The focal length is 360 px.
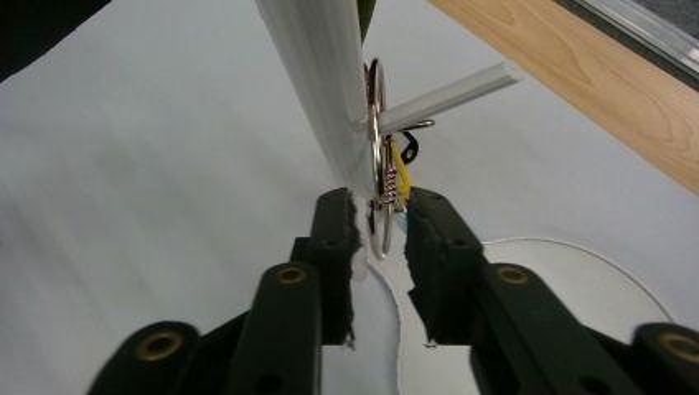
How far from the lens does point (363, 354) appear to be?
0.235 metres

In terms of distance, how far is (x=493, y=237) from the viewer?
0.245 metres

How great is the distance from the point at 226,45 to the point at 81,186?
174 mm

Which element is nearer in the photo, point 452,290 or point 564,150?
point 452,290

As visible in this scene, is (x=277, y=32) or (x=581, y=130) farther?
(x=581, y=130)

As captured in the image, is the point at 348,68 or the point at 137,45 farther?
the point at 137,45

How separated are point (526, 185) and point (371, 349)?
0.512 feet

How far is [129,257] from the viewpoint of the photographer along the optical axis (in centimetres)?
27.5

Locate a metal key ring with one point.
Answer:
[378, 247]

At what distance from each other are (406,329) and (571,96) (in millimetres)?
228

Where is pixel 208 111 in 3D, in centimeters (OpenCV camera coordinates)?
(-11.9, -7.3, 30.4)

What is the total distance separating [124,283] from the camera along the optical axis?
270 millimetres

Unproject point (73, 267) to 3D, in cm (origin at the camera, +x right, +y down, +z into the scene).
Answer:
(-21.6, 5.5, 27.9)

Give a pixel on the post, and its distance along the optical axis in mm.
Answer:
(319, 74), 85 mm

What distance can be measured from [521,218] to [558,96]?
0.331 ft

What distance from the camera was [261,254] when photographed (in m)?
0.263

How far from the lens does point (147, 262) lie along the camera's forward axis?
0.272m

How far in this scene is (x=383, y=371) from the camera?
230 millimetres

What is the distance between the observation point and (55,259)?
0.283 meters

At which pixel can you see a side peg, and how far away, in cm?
(449,94), 10.9 cm
